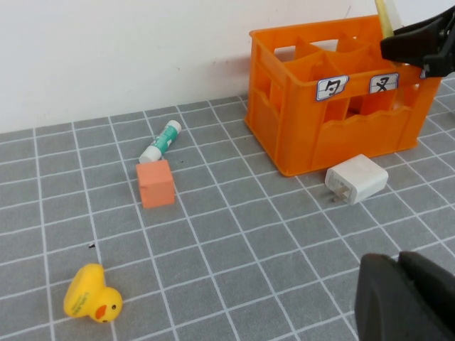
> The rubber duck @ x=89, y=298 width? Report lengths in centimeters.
4.4 cm
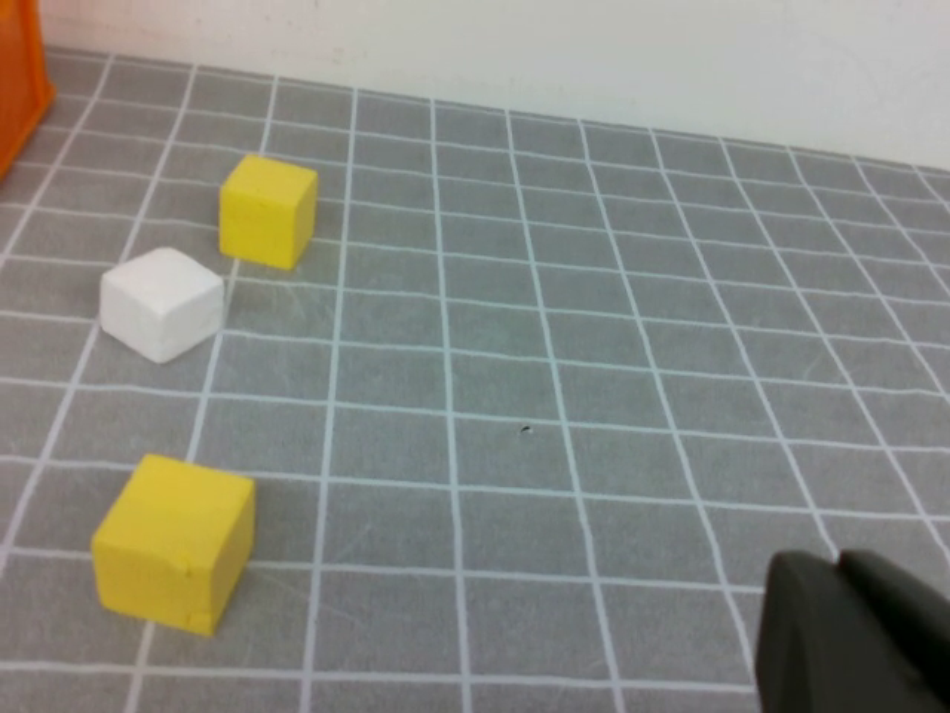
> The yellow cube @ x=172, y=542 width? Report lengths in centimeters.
4.7 cm
